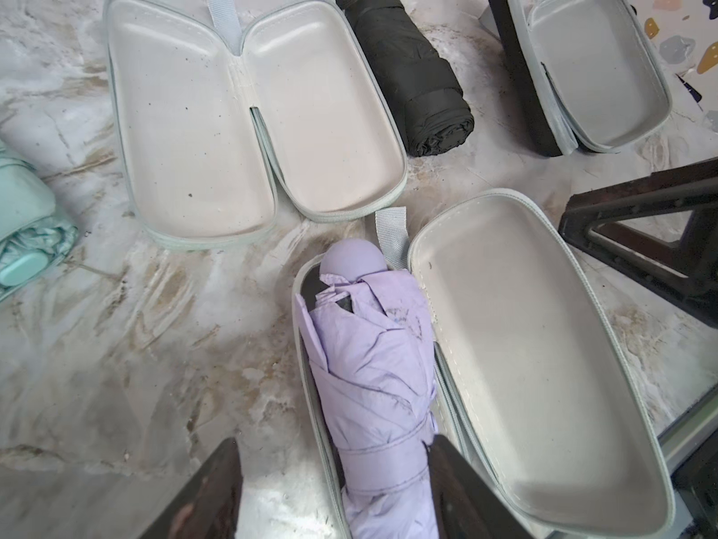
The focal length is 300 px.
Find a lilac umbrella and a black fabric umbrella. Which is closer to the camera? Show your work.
Lilac umbrella: pixel (365, 330), depth ≈ 14.9 cm
Black fabric umbrella: pixel (416, 77), depth ≈ 23.9 cm
Depths: 14.9 < 23.9
Closer: lilac umbrella
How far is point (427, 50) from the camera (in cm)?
25.2
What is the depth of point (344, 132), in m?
0.234
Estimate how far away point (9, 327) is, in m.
0.163
